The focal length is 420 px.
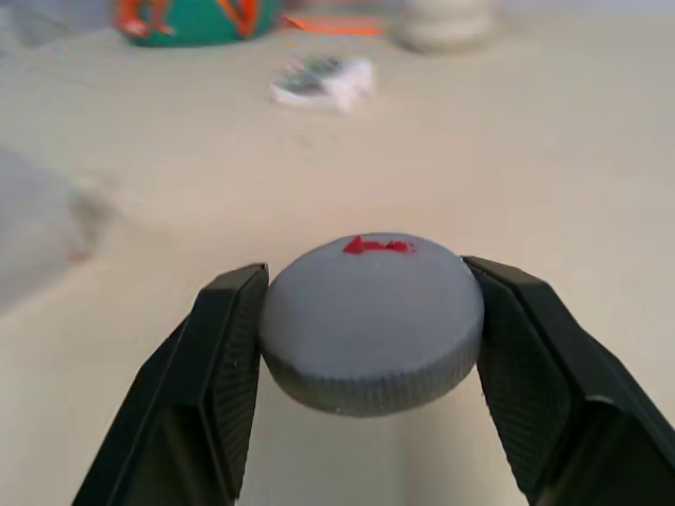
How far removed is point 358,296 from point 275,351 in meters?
0.019

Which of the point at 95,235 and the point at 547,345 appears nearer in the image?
the point at 547,345

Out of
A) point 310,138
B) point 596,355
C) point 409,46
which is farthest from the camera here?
point 409,46

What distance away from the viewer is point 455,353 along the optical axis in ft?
0.236

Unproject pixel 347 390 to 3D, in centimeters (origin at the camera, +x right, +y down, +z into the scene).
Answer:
(0.3, 2.3, 7.0)

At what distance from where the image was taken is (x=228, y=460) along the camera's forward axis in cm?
6.4

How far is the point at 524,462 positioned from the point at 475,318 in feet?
0.081

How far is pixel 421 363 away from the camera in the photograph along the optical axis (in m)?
0.069

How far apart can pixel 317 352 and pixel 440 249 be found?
3.8 centimetres

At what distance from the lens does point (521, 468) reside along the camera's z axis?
6.8 centimetres

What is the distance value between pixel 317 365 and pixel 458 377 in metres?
0.025

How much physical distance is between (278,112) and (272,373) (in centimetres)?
34.2

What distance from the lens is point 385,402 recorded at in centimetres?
7.0

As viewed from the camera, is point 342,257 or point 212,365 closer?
point 212,365

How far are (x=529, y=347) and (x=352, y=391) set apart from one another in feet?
0.097

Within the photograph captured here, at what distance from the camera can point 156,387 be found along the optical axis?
2.43 inches

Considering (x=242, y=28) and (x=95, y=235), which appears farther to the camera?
(x=242, y=28)

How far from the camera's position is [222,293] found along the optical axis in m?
0.075

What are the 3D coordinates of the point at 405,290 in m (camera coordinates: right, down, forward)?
(0.015, 0.008, 0.083)

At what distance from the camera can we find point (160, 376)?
63mm

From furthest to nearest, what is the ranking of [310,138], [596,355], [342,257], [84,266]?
[310,138] → [84,266] → [342,257] → [596,355]

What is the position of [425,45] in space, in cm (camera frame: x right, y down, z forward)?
(10.3, -22.2, 44.2)

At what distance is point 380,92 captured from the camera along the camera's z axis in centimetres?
39.4
